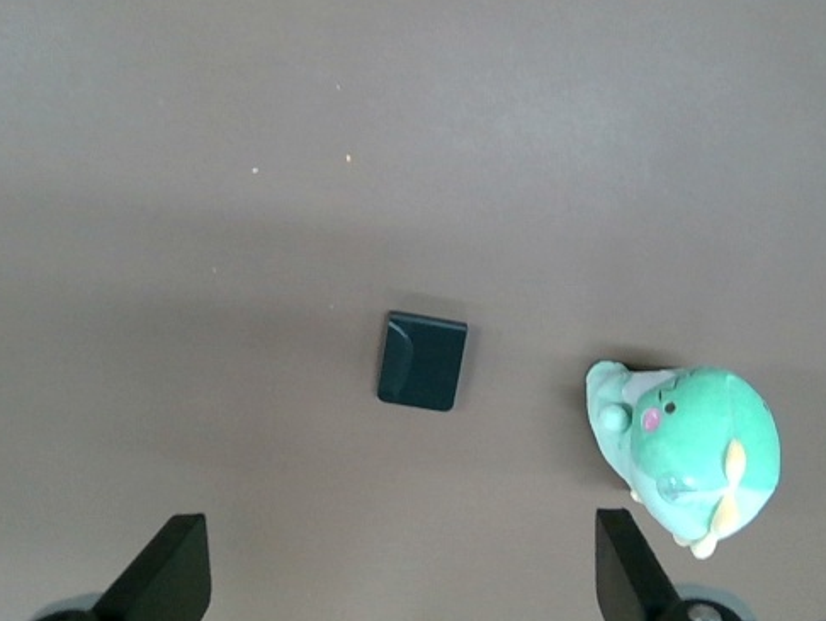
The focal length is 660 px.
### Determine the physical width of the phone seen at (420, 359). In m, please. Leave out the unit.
0.071

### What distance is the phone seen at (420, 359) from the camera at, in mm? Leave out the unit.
596

